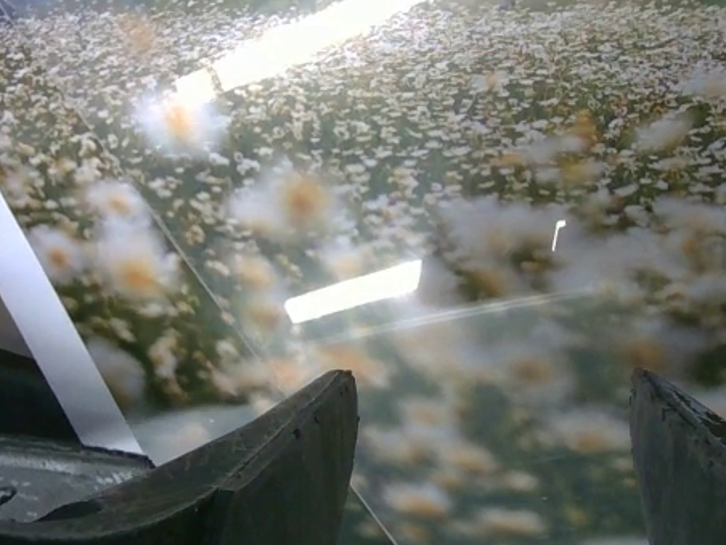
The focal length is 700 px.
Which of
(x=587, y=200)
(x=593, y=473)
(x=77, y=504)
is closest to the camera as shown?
(x=587, y=200)

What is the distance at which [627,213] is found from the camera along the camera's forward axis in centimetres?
13.5

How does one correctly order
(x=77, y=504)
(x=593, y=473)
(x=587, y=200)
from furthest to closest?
1. (x=77, y=504)
2. (x=593, y=473)
3. (x=587, y=200)

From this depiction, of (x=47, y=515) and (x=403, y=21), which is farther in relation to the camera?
(x=47, y=515)

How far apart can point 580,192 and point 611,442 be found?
0.066 m

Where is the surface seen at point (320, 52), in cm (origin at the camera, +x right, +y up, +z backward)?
(-0.8, 4.6, -14.9)

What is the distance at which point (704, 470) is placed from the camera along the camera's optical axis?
8.5 cm

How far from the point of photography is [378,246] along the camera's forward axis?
165 millimetres

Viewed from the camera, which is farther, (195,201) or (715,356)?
(195,201)

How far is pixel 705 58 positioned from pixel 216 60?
0.104m

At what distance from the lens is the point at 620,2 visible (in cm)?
11.7

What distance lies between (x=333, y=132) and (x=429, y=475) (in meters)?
0.098

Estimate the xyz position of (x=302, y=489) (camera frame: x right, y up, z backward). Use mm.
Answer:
(-8, -32, -108)

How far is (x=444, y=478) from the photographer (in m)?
0.193

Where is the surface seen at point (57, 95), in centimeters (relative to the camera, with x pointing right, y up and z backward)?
(-7.3, 4.3, -18.8)

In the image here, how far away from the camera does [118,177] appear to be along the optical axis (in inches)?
7.51

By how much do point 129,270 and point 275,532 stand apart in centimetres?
12.6

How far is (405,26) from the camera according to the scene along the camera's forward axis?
0.138 meters

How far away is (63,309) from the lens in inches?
8.80

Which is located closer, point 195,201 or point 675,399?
point 675,399

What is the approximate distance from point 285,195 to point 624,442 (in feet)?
0.331

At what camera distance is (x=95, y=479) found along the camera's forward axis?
0.195 metres
